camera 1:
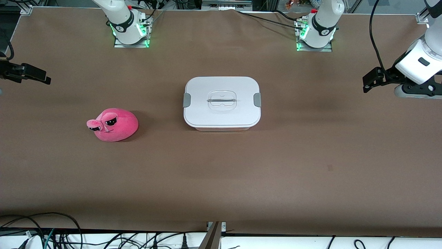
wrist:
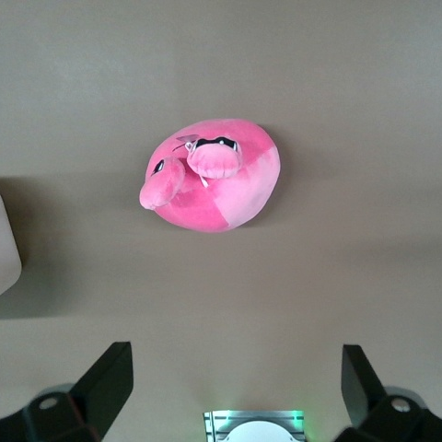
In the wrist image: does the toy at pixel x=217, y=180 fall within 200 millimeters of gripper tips No.
